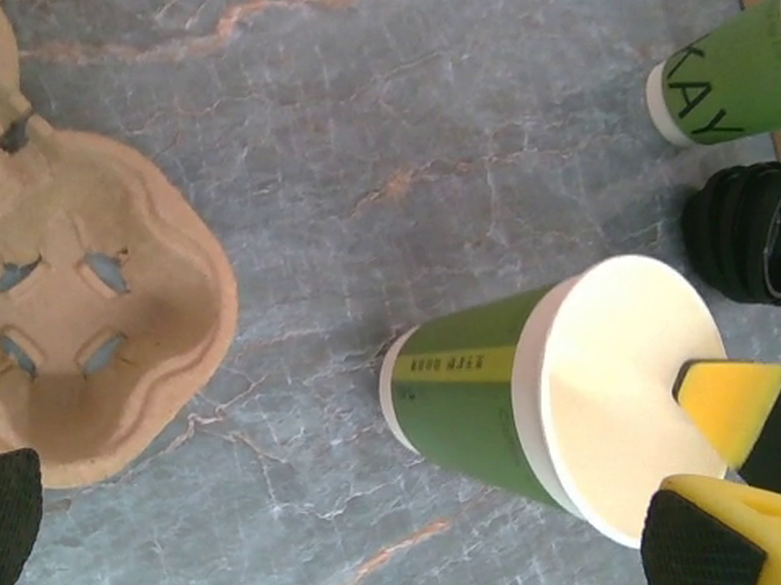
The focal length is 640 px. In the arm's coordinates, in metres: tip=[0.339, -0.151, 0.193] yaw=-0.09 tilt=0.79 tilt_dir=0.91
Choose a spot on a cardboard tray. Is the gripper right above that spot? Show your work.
Cardboard tray: pixel (54, 329)
Where the gripper would land: (142, 440)
Error right in the picture: about -0.027 m
Error up in the picture: about 0.040 m
Picture right, in the arm's axes = (cos(yaw), sin(yaw)) = (cos(-0.09), sin(-0.09)) = (0.996, -0.090)
Picture up, in the arm's axes = (-sin(yaw), cos(yaw)) = (0.090, 0.996)
Move = error right * picture right + error up * picture up = -0.027 * (0.996, -0.090) + 0.040 * (0.090, 0.996) = (-0.023, 0.042) m
New position = tip + move = (0.339, -0.151) + (-0.023, 0.042) = (0.316, -0.109) m
Length of the move = sqrt((-0.023)^2 + 0.042^2) = 0.048 m
Lined up (within 0.02 m)? 0.048 >= 0.02, so no
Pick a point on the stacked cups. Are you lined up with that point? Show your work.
Stacked cups: pixel (747, 69)
Where the gripper would land: (142, 440)
Error right in the picture: about 0.326 m
Error up in the picture: about 0.192 m
Picture right, in the arm's axes = (cos(yaw), sin(yaw)) = (cos(-0.09), sin(-0.09)) = (0.996, -0.090)
Picture up, in the arm's axes = (-sin(yaw), cos(yaw)) = (0.090, 0.996)
Move = error right * picture right + error up * picture up = 0.326 * (0.996, -0.090) + 0.192 * (0.090, 0.996) = (0.342, 0.162) m
New position = tip + move = (0.339, -0.151) + (0.342, 0.162) = (0.681, 0.011) m
Length of the move = sqrt(0.342^2 + 0.162^2) = 0.378 m
Lined up (within 0.02 m)? 0.378 >= 0.02, so no
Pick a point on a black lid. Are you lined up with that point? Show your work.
Black lid: pixel (758, 232)
Where the gripper would land: (142, 440)
Error right in the picture: about 0.343 m
Error up in the picture: about 0.101 m
Picture right, in the arm's axes = (cos(yaw), sin(yaw)) = (cos(-0.09), sin(-0.09)) = (0.996, -0.090)
Picture up, in the arm's axes = (-sin(yaw), cos(yaw)) = (0.090, 0.996)
Move = error right * picture right + error up * picture up = 0.343 * (0.996, -0.090) + 0.101 * (0.090, 0.996) = (0.351, 0.070) m
New position = tip + move = (0.339, -0.151) + (0.351, 0.070) = (0.690, -0.081) m
Length of the move = sqrt(0.351^2 + 0.070^2) = 0.358 m
Lined up (within 0.02 m)? 0.358 >= 0.02, so no
